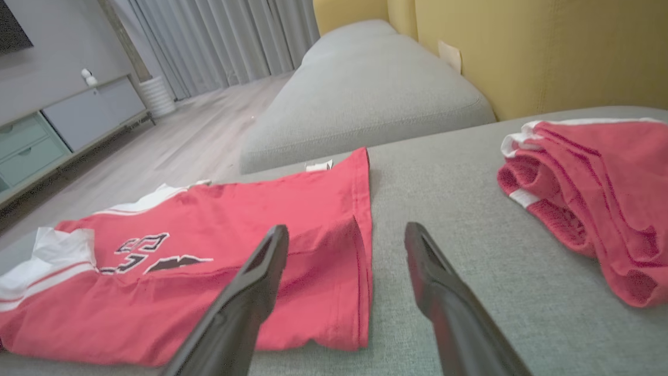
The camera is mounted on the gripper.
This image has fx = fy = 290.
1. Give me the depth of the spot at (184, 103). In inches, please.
142.0
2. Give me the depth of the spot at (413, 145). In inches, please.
15.1
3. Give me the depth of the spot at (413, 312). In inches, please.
6.8
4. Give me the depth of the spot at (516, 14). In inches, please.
19.0
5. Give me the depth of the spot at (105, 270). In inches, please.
11.5
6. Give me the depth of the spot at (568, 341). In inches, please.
5.5
